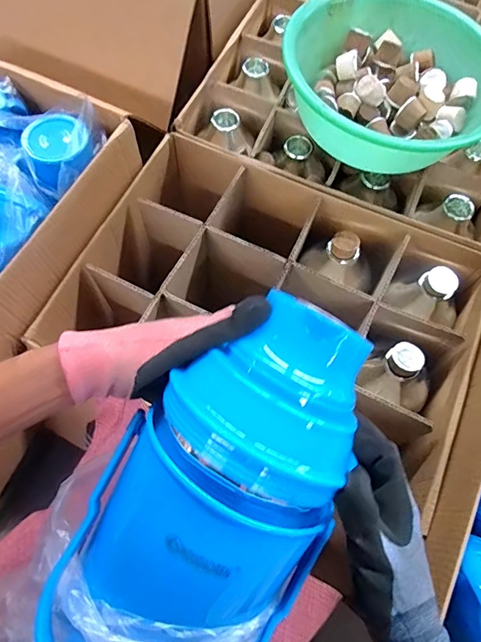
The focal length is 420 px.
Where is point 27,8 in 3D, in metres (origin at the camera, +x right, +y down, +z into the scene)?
(-0.509, -0.743, 1.038)

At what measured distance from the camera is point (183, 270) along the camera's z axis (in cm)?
64.9

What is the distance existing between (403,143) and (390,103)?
15.5 centimetres

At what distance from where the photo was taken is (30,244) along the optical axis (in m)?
0.56

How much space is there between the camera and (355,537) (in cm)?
25.6

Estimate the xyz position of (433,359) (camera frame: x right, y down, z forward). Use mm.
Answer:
(329, 67, 709)

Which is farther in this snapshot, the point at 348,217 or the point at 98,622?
the point at 348,217

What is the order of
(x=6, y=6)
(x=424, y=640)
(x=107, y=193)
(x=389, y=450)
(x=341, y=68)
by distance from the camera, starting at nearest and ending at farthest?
1. (x=424, y=640)
2. (x=389, y=450)
3. (x=107, y=193)
4. (x=341, y=68)
5. (x=6, y=6)

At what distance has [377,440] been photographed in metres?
0.31

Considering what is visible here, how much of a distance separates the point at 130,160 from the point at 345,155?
0.36 metres

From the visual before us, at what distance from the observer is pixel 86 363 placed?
11.13 inches

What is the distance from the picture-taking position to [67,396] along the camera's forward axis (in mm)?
294

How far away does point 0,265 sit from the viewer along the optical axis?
555 mm

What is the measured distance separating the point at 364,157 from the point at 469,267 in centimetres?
25.3

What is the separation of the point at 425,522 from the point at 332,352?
35.9 cm

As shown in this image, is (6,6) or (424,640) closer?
(424,640)

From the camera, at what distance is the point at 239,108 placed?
84.9cm

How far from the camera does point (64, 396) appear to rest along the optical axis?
0.962 feet

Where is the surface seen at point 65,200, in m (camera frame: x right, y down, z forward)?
(-0.244, -0.167, 0.592)

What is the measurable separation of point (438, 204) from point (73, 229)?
0.61 m

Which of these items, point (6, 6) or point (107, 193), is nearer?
point (107, 193)

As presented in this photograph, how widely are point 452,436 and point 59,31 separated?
1294 mm

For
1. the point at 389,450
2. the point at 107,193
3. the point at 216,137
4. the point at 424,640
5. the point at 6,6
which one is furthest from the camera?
the point at 6,6
